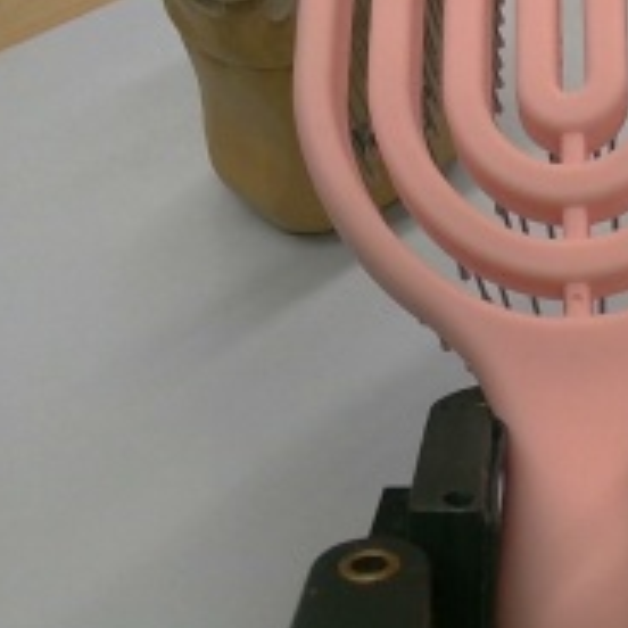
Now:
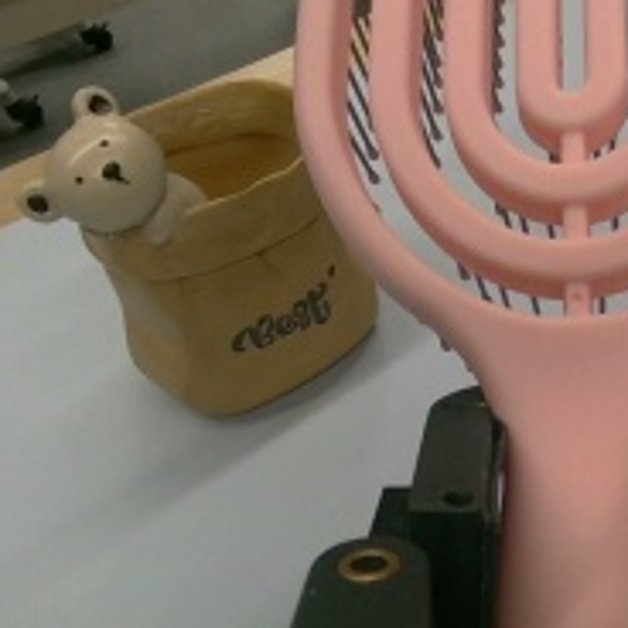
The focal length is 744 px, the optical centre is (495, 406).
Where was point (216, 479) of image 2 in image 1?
[310, 293]
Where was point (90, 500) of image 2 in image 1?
[179, 313]
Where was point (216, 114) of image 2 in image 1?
out of view
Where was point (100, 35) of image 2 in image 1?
out of view
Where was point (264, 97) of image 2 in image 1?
out of view
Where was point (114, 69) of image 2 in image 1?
out of view
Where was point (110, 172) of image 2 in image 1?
out of view
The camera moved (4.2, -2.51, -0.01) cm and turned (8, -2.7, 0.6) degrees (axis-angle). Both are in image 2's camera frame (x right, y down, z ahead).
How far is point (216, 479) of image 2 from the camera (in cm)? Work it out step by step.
Match in image 1: (310, 293)
Lens distortion: small
With the camera's turn undone = (310, 293) rotated by (-8, 2.7, -0.6) degrees = (348, 400)
Shift in x = 348 - 216 = 132 px
Pixels from centre = 348 - 495 = -147 px
Depth = (focal length × move right - pixels from centre × move ahead) / shift = (744 × 4.2 - (-147) × (-0.01)) / 132 = (3124.8 - 1.47) / 132 = 3123.33 / 132 = 23.7 cm
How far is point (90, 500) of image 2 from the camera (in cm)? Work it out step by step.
Match in image 1: (179, 313)
Lens distortion: small
With the camera's turn undone = (179, 313) rotated by (-8, 2.7, -0.6) degrees = (221, 421)
Shift in x = 221 - 90 = 131 px
Pixels from centre = 221 - 495 = -274 px
Depth = (focal length × move right - pixels from centre × move ahead) / shift = (744 × 4.2 - (-274) × (-0.01)) / 131 = (3124.8 - 2.74) / 131 = 3122.06 / 131 = 23.8 cm
